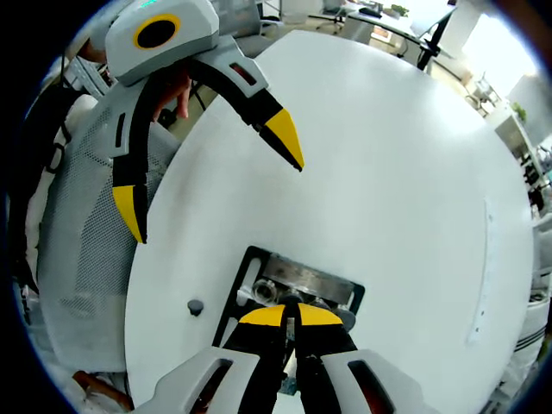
(1) checking depth order, pixel x=404, y=319 or pixel x=432, y=223 nearer the camera?
a. pixel x=404, y=319
b. pixel x=432, y=223
Solution: a. pixel x=404, y=319
(2) Nearer to camera: pixel x=254, y=141, or pixel x=285, y=278?
a. pixel x=254, y=141
b. pixel x=285, y=278
Solution: b. pixel x=285, y=278
(3) Find the depth of pixel x=404, y=216.
a. 13.4 cm
b. 20.6 cm
Solution: b. 20.6 cm
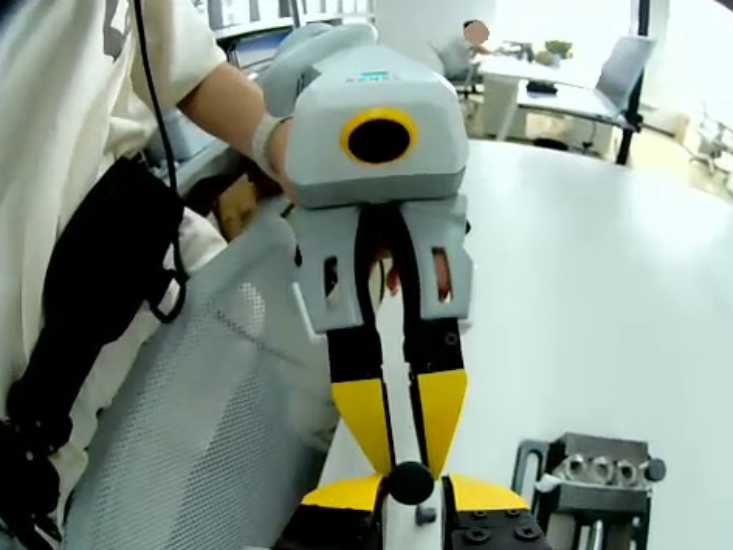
(4) checking depth order, pixel x=554, y=465 or pixel x=521, y=214 nearer the camera?
a. pixel x=554, y=465
b. pixel x=521, y=214
Solution: a. pixel x=554, y=465
(5) Nearer to camera: pixel x=208, y=522, or pixel x=626, y=82?
a. pixel x=208, y=522
b. pixel x=626, y=82
Solution: a. pixel x=208, y=522
(6) Find the depth of pixel x=660, y=498.
a. 8.4 cm
b. 4.6 cm
c. 2.6 cm
d. 15.0 cm
Solution: d. 15.0 cm
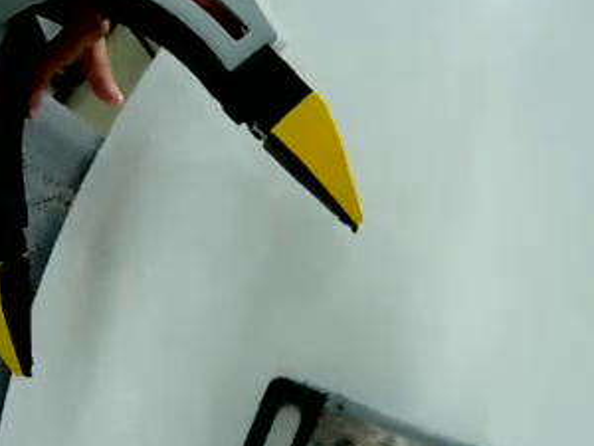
(7) checking depth order, pixel x=44, y=427 or pixel x=557, y=54 nearer the camera?
a. pixel x=557, y=54
b. pixel x=44, y=427
Solution: b. pixel x=44, y=427
(8) Nearer to camera: pixel x=286, y=240, or pixel x=359, y=443?
a. pixel x=359, y=443
b. pixel x=286, y=240
Solution: a. pixel x=359, y=443
(9) Find the depth of pixel x=523, y=292.
a. 18.9 cm
b. 9.9 cm
Solution: a. 18.9 cm
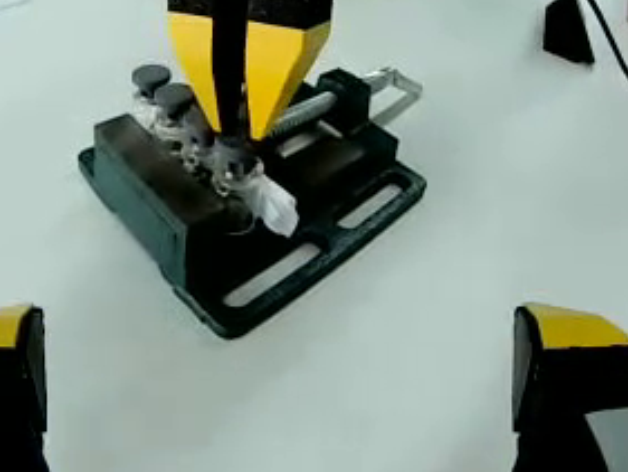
(10) checking depth order, pixel x=389, y=303 or pixel x=10, y=81 nearer the camera?
a. pixel x=389, y=303
b. pixel x=10, y=81
Solution: a. pixel x=389, y=303
(11) Nearer to camera: pixel x=175, y=242, or pixel x=609, y=300?
a. pixel x=609, y=300
b. pixel x=175, y=242
Solution: b. pixel x=175, y=242
(12) Find the depth of pixel x=528, y=39.
a. 104.0 cm
b. 51.8 cm
Solution: b. 51.8 cm
